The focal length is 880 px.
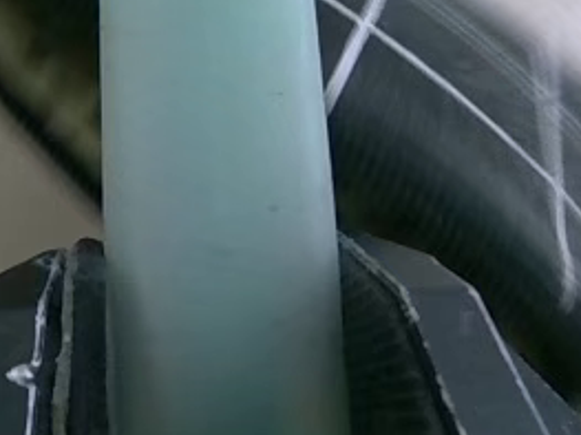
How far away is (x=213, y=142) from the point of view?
3.53 inches

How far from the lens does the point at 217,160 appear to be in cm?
8.9

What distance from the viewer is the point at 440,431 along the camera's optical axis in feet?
0.22

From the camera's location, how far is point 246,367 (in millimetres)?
84

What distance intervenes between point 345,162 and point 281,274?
0.099 feet

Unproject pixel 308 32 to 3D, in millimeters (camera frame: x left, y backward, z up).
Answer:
(-2, -99, 21)

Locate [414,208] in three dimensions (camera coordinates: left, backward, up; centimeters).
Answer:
(-1.5, -11.3, 0.1)

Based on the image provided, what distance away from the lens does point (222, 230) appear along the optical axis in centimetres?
8.7

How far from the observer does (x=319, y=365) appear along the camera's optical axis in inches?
3.35

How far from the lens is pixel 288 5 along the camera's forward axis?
9.8 cm

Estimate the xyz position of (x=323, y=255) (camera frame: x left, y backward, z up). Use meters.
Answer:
(-0.003, -0.089, -0.004)

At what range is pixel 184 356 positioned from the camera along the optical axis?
0.273ft

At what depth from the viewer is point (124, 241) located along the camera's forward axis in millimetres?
87
